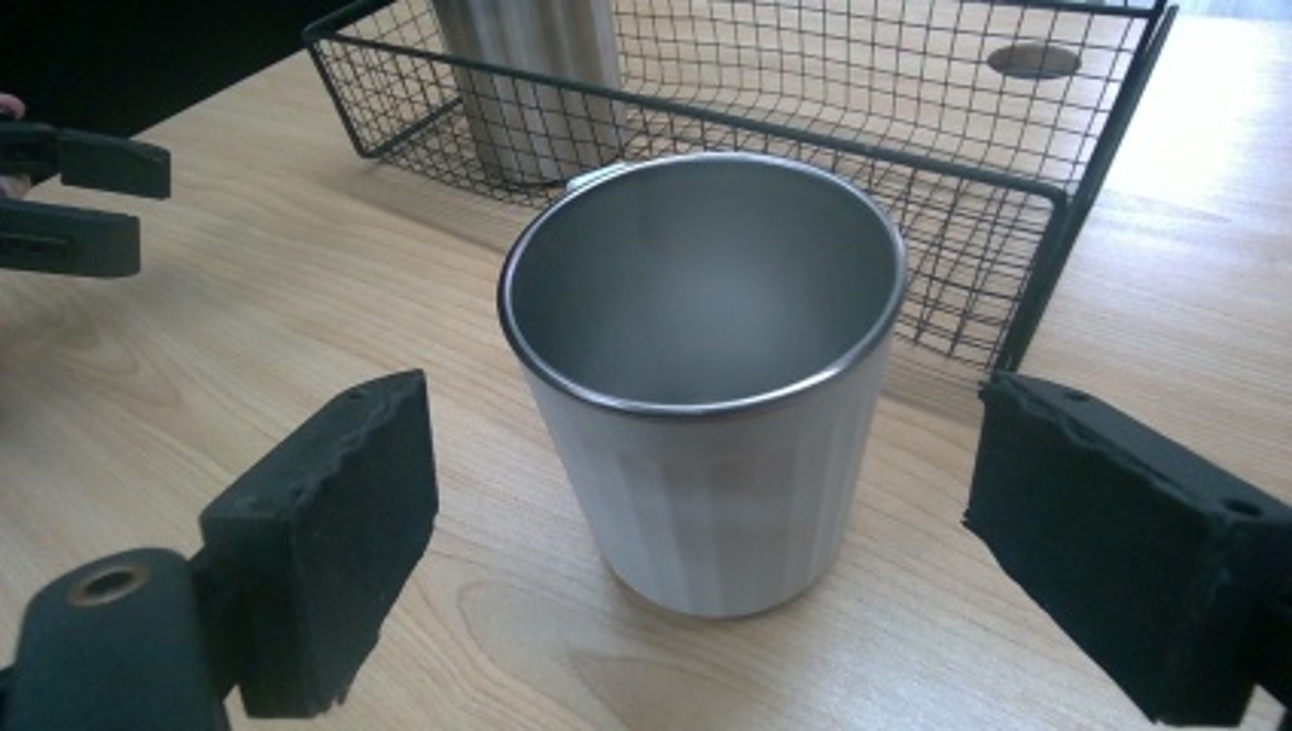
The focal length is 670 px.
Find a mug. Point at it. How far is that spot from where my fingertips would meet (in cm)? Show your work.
Where the fingertips would meet: pixel (697, 403), depth ≈ 11.2 cm
Mug: pixel (705, 379), depth ≈ 21.7 cm
Ahead = object depth - fingertip depth = 21.7 - 11.2 = 10.5 cm
Right of the fingertips ≈ 1.1 cm
Down from the fingertips ≈ -0.2 cm
Total distance = √(ahead² + right² + down²) = √(10.5² + 1.1² + (-0.2)²) = 10.6 cm
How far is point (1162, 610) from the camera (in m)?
0.062
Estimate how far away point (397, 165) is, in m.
0.402
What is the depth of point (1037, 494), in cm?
7.7
